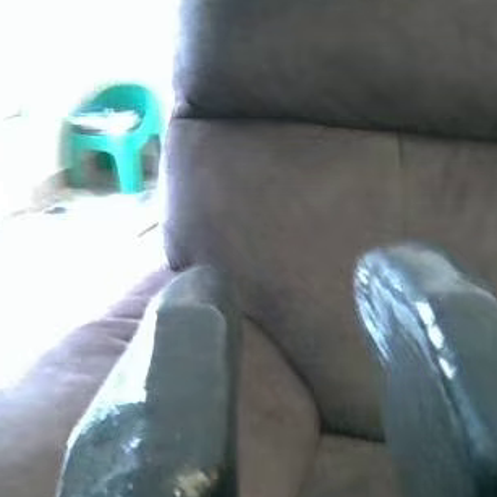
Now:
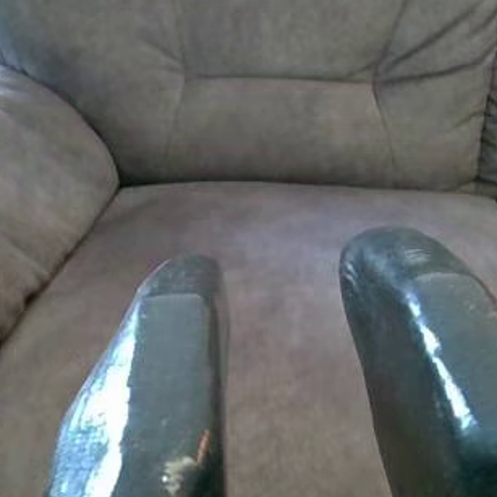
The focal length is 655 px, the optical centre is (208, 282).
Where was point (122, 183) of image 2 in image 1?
[325, 434]
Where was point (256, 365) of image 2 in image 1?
out of view
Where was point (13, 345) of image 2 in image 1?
out of view
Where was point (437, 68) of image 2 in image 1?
out of view
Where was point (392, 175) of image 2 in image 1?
out of view
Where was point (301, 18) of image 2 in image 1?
out of view
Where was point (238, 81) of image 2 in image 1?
hidden
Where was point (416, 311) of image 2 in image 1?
on the gripper
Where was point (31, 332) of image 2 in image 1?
out of view
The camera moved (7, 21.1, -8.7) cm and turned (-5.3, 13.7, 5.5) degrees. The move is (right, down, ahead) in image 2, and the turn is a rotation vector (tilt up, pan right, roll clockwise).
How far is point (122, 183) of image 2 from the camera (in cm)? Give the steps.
In image 1: (325, 434)
Lens distortion: small
Without the rotation = (325, 434) rotated by (5.3, -13.7, -5.5) degrees = (177, 365)
Parallax in y = 365 − 183 = 182 px
Pixels from centre = 365 − 282 = 83 px
Depth = (focal length × move down − pixels from centre × move ahead) ÷ parallax = (655 × 21.1 − 83 × (-8.7)) ÷ 182 = (13820.5 − (-722.1)) ÷ 182 = 14542.6 ÷ 182 = 79.9 cm
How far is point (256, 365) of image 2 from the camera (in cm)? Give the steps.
In image 1: out of view, so can't triangulate
Depth ≈ 45.8 cm
